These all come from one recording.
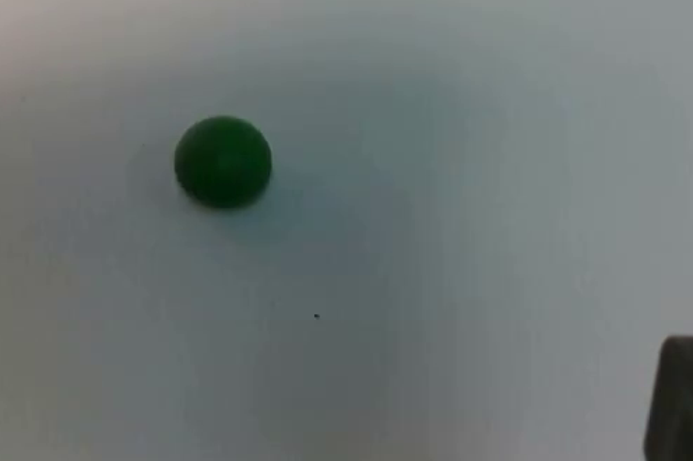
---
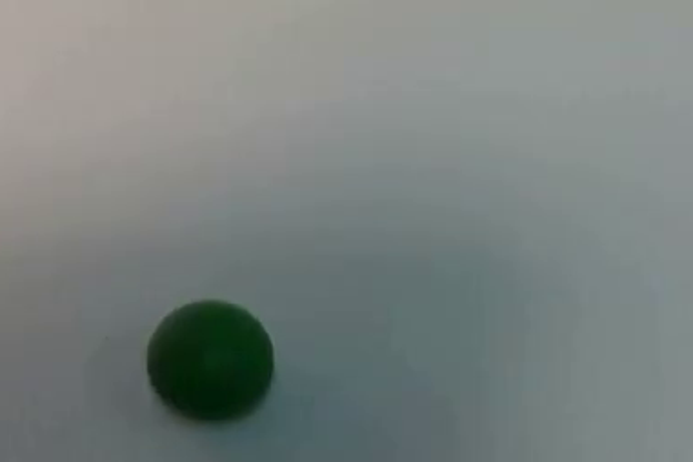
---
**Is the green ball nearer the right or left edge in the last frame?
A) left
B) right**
A

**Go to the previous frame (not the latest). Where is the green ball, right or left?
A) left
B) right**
A

